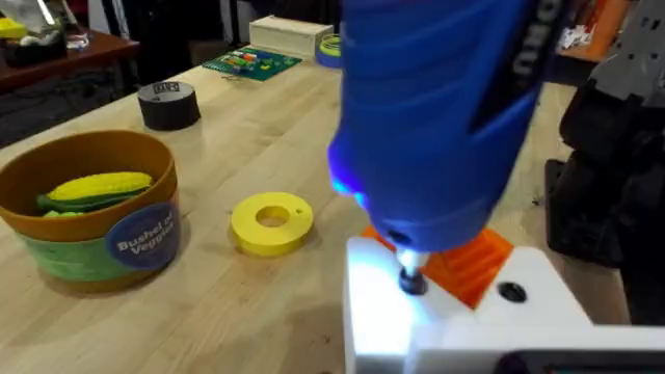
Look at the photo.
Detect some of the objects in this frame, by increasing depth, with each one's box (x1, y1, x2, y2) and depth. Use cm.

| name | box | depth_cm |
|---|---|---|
| brown and green bucket | [0, 131, 180, 292] | 30.6 |
| yellow ring | [231, 192, 314, 257] | 38.3 |
| black tape roll | [137, 82, 201, 131] | 56.6 |
| green circuit board | [203, 48, 301, 81] | 83.7 |
| blue tape roll | [316, 47, 343, 69] | 85.7 |
| yellow ring | [319, 34, 341, 57] | 89.4 |

